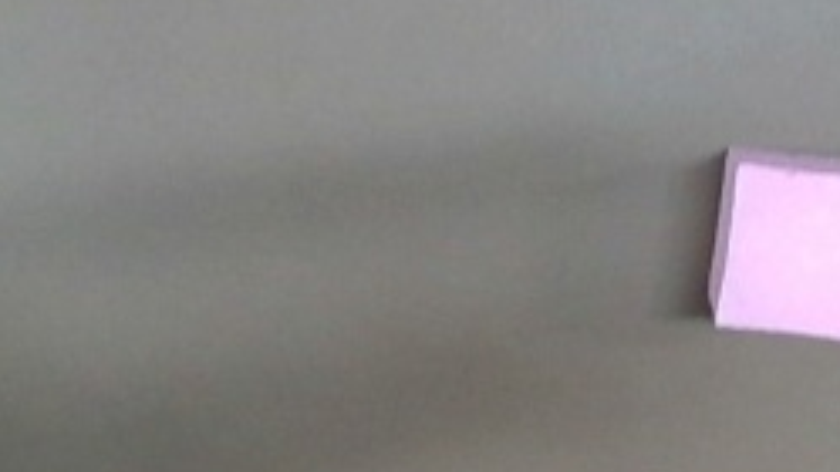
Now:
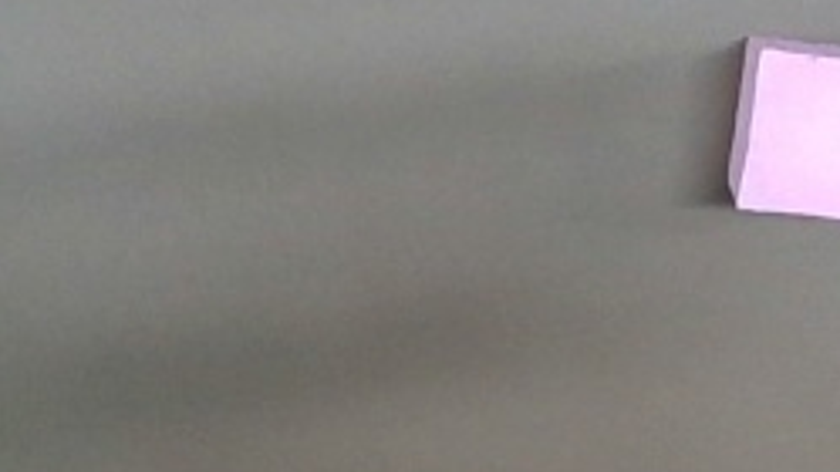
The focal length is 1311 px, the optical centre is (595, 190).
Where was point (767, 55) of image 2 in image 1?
[745, 169]
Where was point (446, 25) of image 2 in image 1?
[424, 136]
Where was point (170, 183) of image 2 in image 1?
[144, 293]
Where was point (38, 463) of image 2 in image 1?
out of view
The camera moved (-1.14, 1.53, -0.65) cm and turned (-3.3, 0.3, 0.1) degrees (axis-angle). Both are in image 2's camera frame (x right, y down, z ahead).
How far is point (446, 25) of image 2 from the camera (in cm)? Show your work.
In image 1: (424, 136)
Lens distortion: small
With the camera's turn undone = (424, 136) rotated by (3.3, -0.3, -0.1) degrees = (416, 60)
Disparity in y = 60 - 25 = 35 px
Pixels from centre = 60 - 190 = -130 px
Depth = (focal length * move down - pixels from centre * move ahead) / disparity = (1311 * 1.53 - (-130) * (-0.65)) / 35 = (2005.83 - 84.5) / 35 = 1921.33 / 35 = 54.9 cm
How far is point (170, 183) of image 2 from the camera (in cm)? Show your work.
In image 1: (144, 293)
Lens distortion: small
With the camera's turn undone = (144, 293) rotated by (3.3, -0.3, -0.1) degrees = (138, 218)
Disparity in y = 218 - 183 = 35 px
Pixels from centre = 218 - 190 = 28 px
Depth = (focal length * move down - pixels from centre * move ahead) / disparity = (1311 * 1.53 - 28 * (-0.65)) / 35 = (2005.83 - (-18.2)) / 35 = 2024.03 / 35 = 57.8 cm
